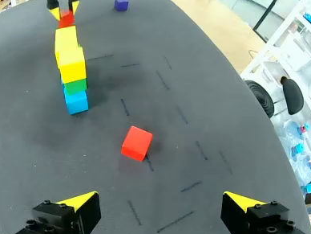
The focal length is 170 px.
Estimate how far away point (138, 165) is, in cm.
22.1
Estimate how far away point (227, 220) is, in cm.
9.5
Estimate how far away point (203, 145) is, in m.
0.262
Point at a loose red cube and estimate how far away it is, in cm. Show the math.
Pixel: (136, 143)
Endpoints: (124, 138), (148, 148)
Apparent size = √((148 − 124)² + (148 − 138)²) = 26 px
True size ≈ 3.2 cm
Depth = focal length × true size / apparent size = 170 × 3.2 / 26 = 20.9 cm
